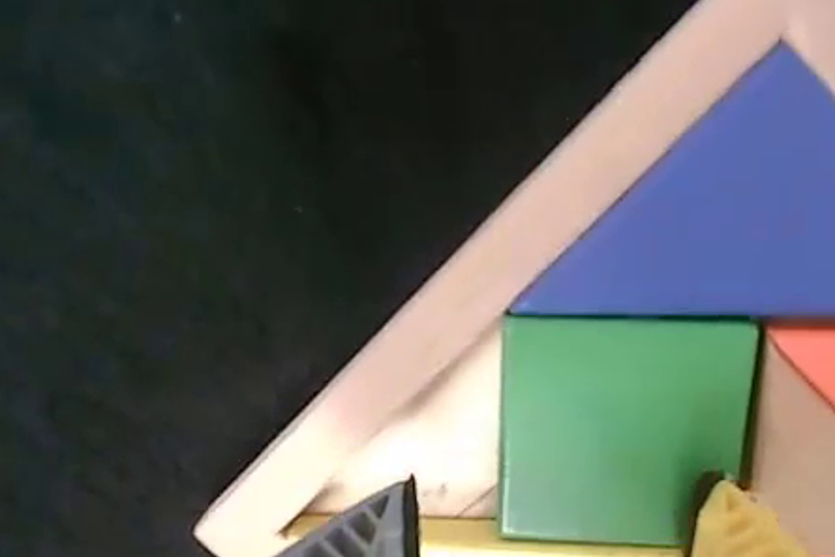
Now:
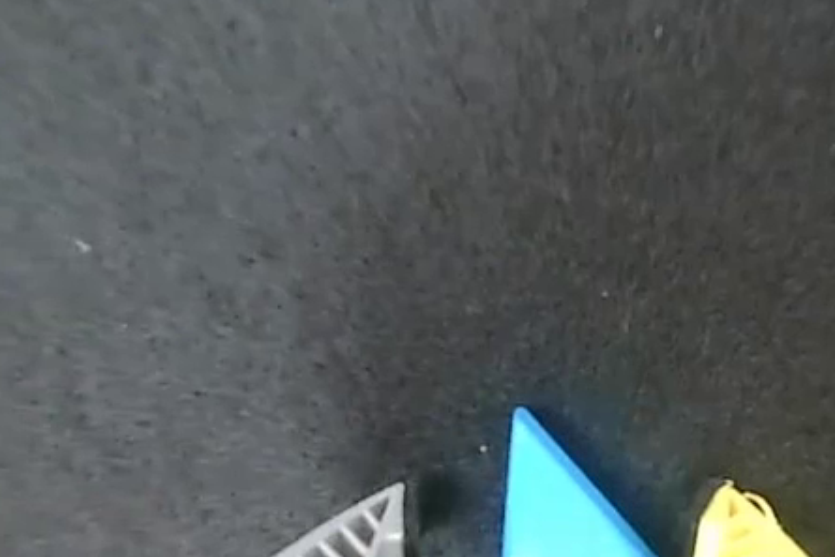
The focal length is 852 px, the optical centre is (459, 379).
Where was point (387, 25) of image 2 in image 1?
out of view
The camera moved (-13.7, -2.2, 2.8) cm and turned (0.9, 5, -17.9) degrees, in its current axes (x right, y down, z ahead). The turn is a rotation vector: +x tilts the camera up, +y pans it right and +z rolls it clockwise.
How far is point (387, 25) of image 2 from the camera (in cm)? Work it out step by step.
Same point in image 1: out of view, so can't triangulate
Depth by eye ≈ 9.0 cm
